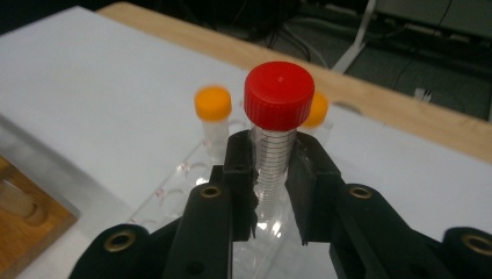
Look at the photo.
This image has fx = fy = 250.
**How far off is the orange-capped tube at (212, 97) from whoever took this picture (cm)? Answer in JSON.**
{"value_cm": 14.2}

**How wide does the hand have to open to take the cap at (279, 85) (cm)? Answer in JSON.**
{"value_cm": 1.6}

